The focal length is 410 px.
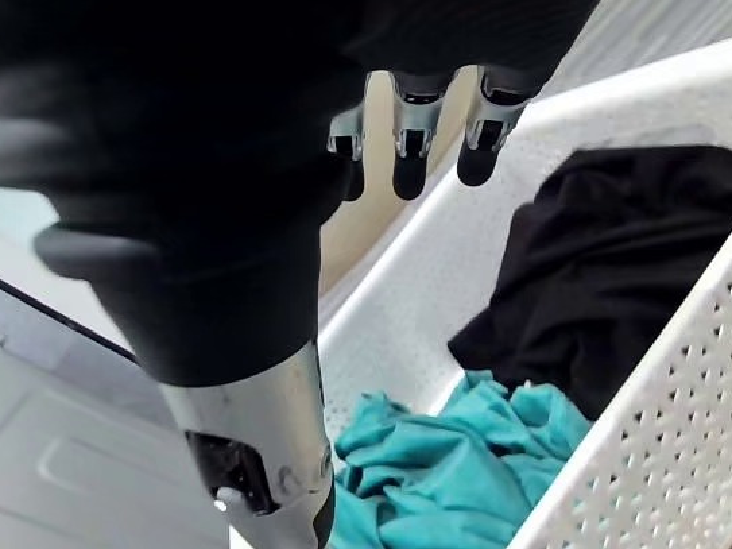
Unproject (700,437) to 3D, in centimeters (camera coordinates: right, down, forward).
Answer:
(13.3, 6.5, 16.1)

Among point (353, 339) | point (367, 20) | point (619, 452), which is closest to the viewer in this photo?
point (367, 20)

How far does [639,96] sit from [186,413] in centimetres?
31.1

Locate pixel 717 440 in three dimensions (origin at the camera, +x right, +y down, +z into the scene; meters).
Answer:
(0.143, 0.068, 0.165)

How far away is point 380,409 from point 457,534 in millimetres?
139

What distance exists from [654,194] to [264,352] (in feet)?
0.988

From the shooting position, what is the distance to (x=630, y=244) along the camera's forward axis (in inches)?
10.41

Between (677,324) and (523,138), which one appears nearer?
(677,324)

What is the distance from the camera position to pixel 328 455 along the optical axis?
8.7cm

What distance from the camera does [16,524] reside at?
373 mm

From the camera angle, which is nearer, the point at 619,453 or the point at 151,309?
the point at 151,309

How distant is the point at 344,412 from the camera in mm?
359

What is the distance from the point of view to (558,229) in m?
0.305

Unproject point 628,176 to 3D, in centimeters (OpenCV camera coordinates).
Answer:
(18.4, -6.9, 29.0)

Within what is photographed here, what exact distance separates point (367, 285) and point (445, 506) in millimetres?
192

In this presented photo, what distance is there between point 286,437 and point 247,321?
0.025 m

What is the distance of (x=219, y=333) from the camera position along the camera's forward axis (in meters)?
0.065

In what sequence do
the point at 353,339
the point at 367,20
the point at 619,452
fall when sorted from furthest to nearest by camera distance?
1. the point at 353,339
2. the point at 619,452
3. the point at 367,20

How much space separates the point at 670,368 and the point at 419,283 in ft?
0.772

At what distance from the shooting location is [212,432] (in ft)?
0.233

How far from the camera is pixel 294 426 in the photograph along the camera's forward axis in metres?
0.076

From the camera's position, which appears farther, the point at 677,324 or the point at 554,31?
the point at 677,324

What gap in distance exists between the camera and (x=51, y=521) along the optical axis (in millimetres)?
396
